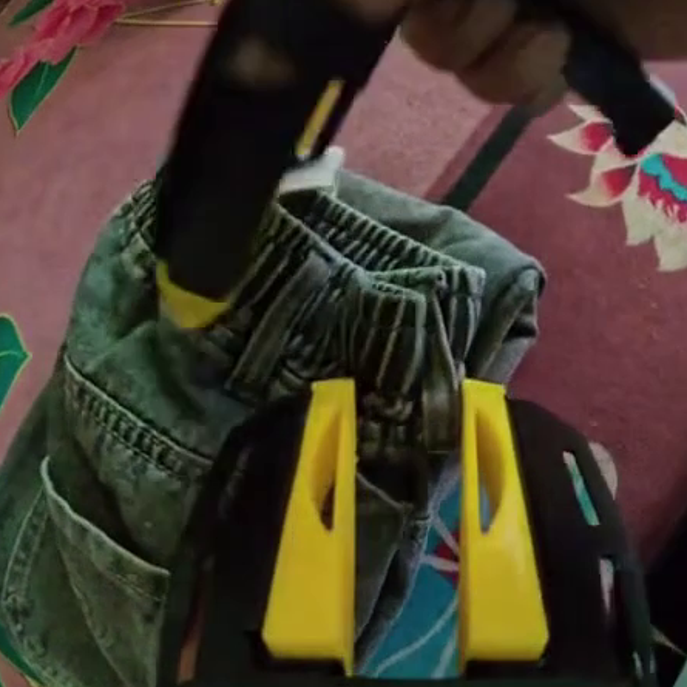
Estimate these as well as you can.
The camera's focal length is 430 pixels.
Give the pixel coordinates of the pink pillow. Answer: Not in view.
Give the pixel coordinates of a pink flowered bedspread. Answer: (x=649, y=317)
